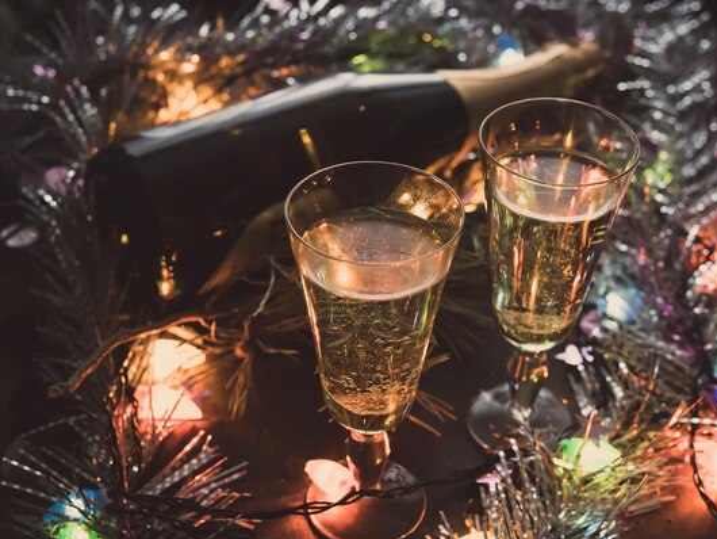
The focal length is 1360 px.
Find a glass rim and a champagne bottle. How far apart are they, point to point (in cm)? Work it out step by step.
Glass rim: at (378, 164), depth ≈ 58.9 cm
Champagne bottle: at (272, 153), depth ≈ 68.0 cm
Difference across the image ≈ 5.8 cm
Depth difference = 68.0 - 58.9 = 9.1 cm
Total distance = √(difference across the image² + depth difference²) = √(5.8² + 9.1²) = 10.8 cm
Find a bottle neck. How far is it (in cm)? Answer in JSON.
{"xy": [525, 79], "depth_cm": 75.8}
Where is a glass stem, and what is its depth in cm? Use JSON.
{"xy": [525, 381], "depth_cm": 67.0}
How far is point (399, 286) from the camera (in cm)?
54.7
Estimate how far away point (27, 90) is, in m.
0.792
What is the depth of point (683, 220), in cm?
76.3
